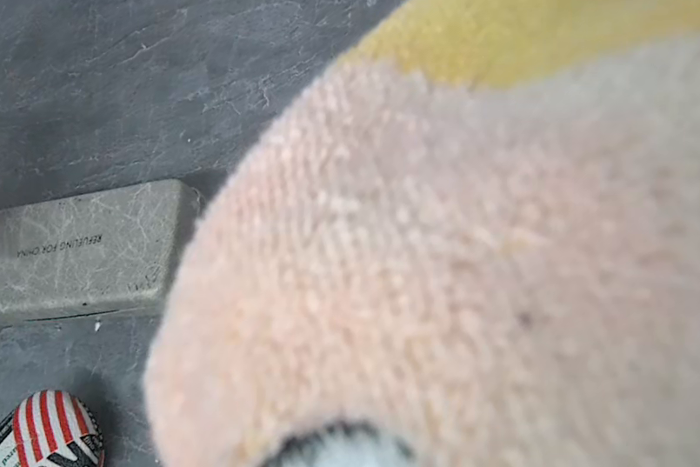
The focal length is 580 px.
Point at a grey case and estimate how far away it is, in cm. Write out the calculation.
Location: (83, 255)
Endpoints: (74, 196), (84, 315)
Size in the image = sqrt((84 - 74)^2 + (315 - 196)^2) = 119 px
True size ≈ 7.0 cm
Depth = focal length * true size / size in the image = 580 * 7.0 / 119 = 34.1 cm
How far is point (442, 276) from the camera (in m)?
0.055
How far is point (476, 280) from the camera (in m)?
0.055
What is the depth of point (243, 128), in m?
0.368
